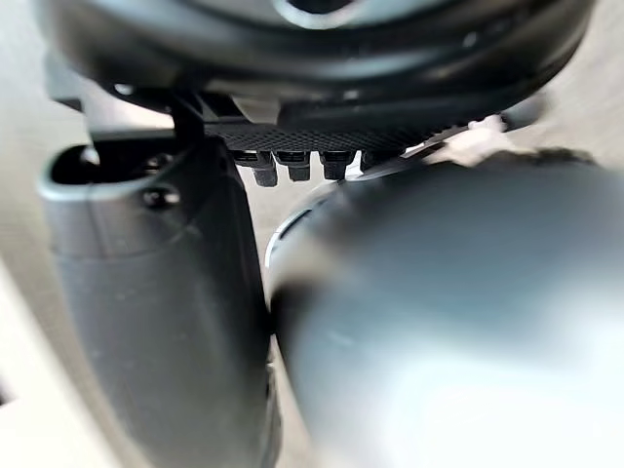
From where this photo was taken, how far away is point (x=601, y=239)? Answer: about 59 mm
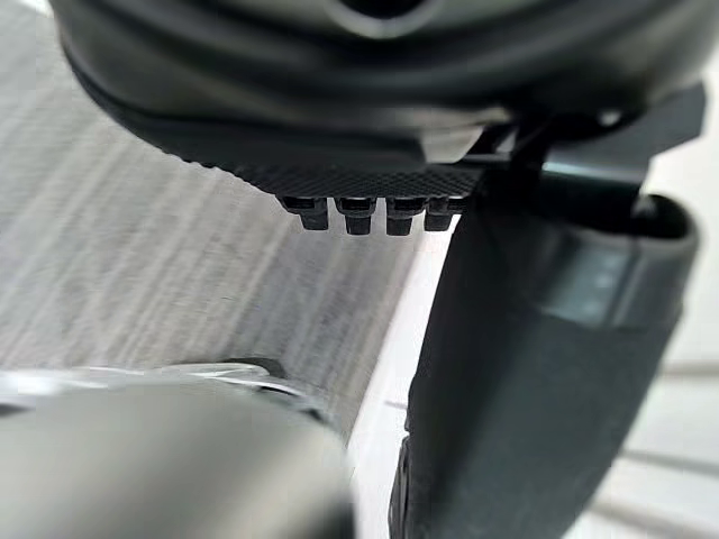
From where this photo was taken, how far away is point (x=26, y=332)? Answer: about 511 mm
